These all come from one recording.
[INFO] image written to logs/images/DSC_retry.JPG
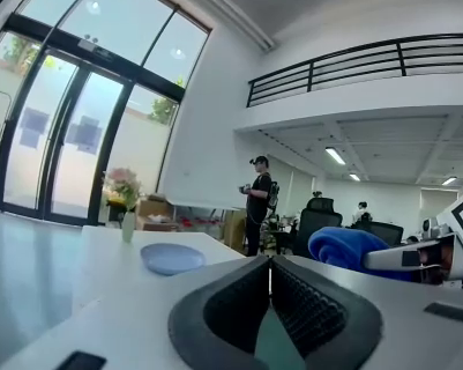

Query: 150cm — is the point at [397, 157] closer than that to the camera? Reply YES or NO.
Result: NO
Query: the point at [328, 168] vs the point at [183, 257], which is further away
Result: point at [328, 168]
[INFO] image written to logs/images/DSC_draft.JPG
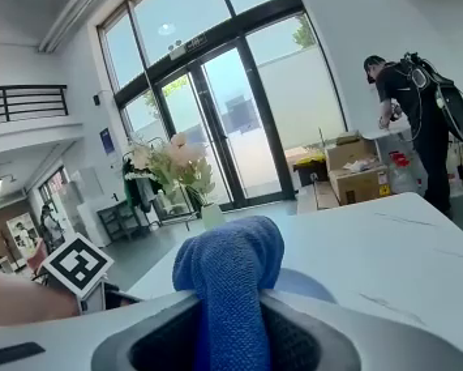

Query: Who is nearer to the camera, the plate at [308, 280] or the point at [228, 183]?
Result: plate at [308, 280]
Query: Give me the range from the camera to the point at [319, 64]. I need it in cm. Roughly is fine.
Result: 214
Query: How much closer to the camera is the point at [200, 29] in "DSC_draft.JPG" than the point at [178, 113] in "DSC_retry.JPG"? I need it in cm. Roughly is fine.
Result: 54
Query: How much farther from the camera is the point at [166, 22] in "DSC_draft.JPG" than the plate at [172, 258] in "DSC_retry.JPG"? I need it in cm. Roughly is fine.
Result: 188
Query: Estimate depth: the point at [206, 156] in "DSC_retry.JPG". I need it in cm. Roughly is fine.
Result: 324
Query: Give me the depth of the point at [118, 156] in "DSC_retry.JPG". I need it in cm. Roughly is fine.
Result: 260
